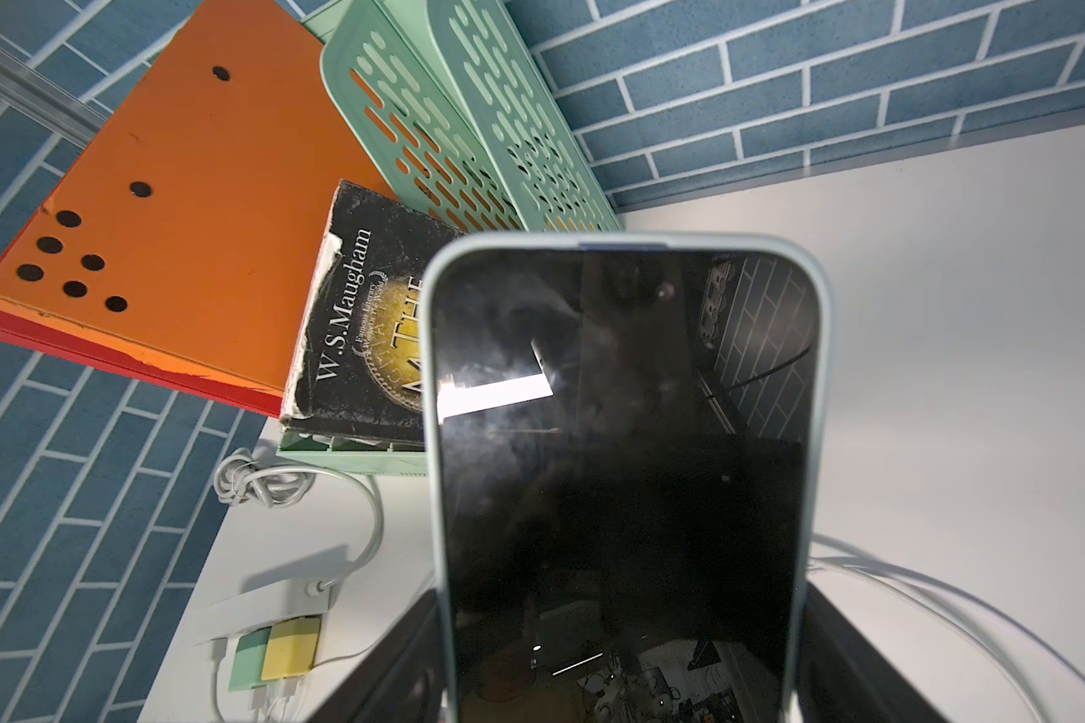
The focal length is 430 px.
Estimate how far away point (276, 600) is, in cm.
40.1
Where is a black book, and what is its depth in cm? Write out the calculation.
Position in the image: (354, 385)
Edges: (350, 436), (393, 201)
Size in the image = √((393 - 350)² + (436 - 201)²) = 239 px
True size ≈ 14.8 cm
Depth = focal length · true size / size in the image = 430 · 14.8 / 239 = 26.6 cm
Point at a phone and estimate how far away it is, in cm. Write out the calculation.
Position in the image: (607, 456)
Edges: (430, 477), (815, 477)
Size in the image = 815 - 430 = 385 px
True size ≈ 7.3 cm
Depth = focal length · true size / size in the image = 430 · 7.3 / 385 = 8.2 cm
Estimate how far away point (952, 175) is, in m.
0.369
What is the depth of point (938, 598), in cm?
26.5
